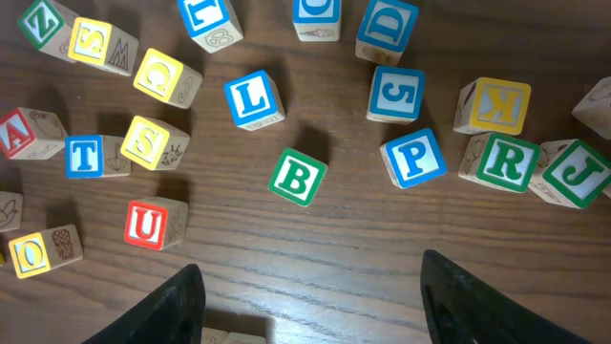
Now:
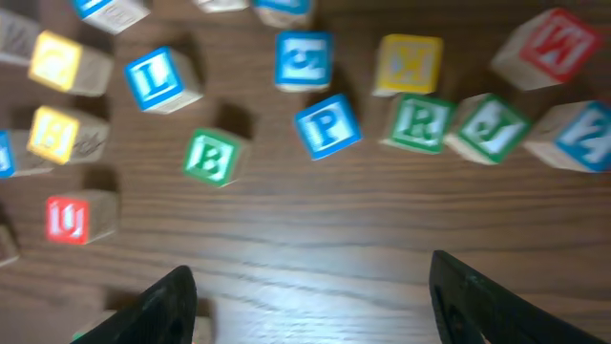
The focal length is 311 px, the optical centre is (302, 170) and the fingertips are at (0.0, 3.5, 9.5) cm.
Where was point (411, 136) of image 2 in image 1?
[496, 174]
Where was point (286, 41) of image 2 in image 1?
[382, 75]
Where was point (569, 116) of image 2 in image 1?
out of view
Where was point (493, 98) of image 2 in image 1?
[578, 145]
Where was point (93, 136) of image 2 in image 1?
[177, 146]
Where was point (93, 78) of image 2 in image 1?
[185, 93]
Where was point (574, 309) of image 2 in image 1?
out of view
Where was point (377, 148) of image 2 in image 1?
[455, 182]
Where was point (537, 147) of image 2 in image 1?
out of view
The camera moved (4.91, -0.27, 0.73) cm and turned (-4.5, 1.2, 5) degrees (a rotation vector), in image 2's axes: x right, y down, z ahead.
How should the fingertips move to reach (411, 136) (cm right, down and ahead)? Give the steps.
Same point in image 1: (496, 174)
Lens distortion: small
Corrected for the turn = (496, 174) rotated by (4.5, -1.2, -5) degrees = (486, 133)
Parallax in x = 486 − 411 = 75 px
Pixels from centre = 486 − 302 = 184 px
Depth = (focal length × move right − pixels from centre × move ahead) / parallax = (311 × 4.91 − 184 × 0.73) / 75 = (1527.01 − 134.32) / 75 = 1392.69 / 75 = 18.6 cm
Right of the camera = (x − centre x) × depth / focal length = (411 − 302) × 18.6 / 311 = 6.5 cm
Down from the camera = (y − centre y) × depth / focal length = (136 − 170) × 18.6 / 311 = -2.0 cm
Offset = (right, down, depth) − fingertips = (6.5, -2.0, 18.6) − (0.0, 3.5, 9.5) = (6.5, -5.5, 9.1) cm
Between the fingers? no
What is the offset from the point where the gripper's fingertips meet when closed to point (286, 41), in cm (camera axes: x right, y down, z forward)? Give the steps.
Same point in image 1: (382, 75)
Lens distortion: small
Corrected for the turn = (382, 75) rotated by (4.5, -1.2, -5) degrees = (367, 42)
Parallax in x = 367 − 286 = 81 px
Pixels from centre = 367 − 302 = 65 px
Depth = (focal length × move right − pixels from centre × move ahead) / parallax = (311 × 4.91 − 65 × 0.73) / 81 = (1527.01 − 47.45) / 81 = 1479.56 / 81 = 18.3 cm
Right of the camera = (x − centre x) × depth / focal length = (286 − 302) × 18.3 / 311 = -0.9 cm
Down from the camera = (y − centre y) × depth / focal length = (41 − 170) × 18.3 / 311 = -7.6 cm
Offset = (right, down, depth) − fingertips = (-0.9, -7.6, 18.3) − (0.0, 3.5, 9.5) = (-0.9, -11.1, 8.8) cm
Between the fingers? no
